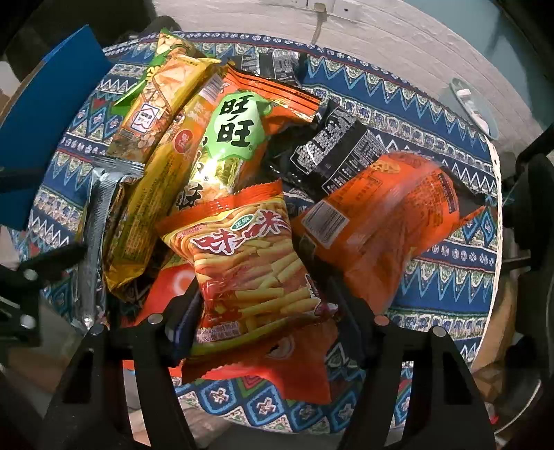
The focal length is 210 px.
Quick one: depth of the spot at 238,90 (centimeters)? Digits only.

13.5

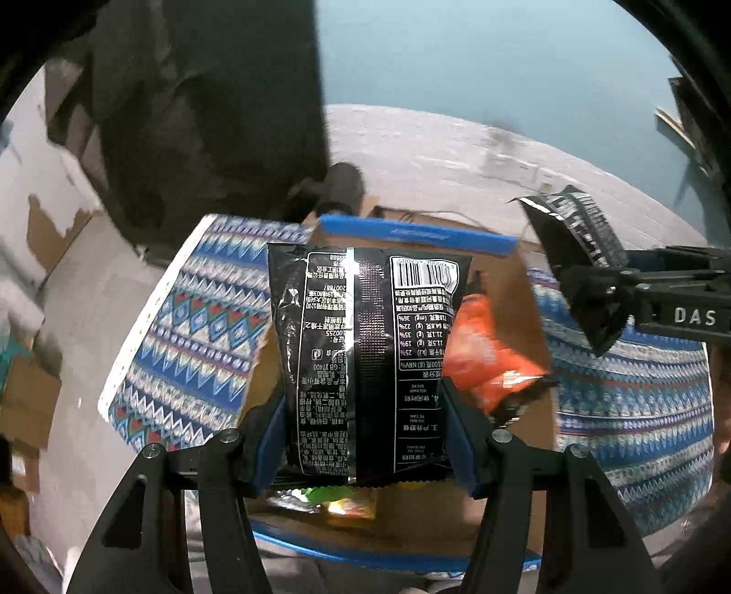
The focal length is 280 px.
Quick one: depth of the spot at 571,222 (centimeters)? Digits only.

12.2

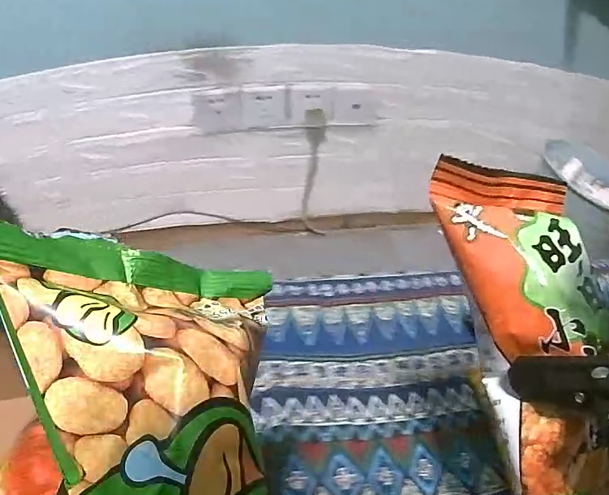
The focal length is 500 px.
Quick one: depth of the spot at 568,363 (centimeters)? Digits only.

16.5

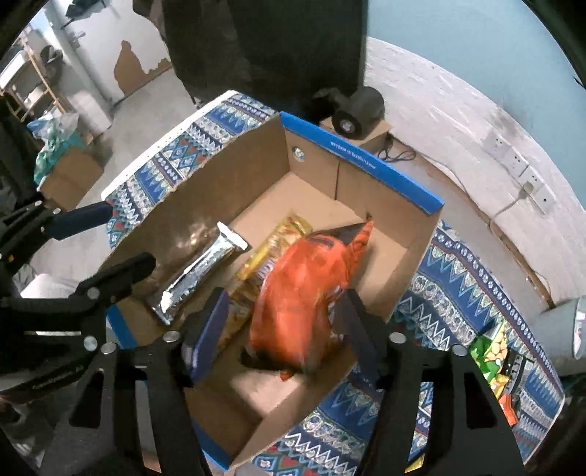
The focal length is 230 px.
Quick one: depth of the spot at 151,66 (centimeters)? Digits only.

145.5

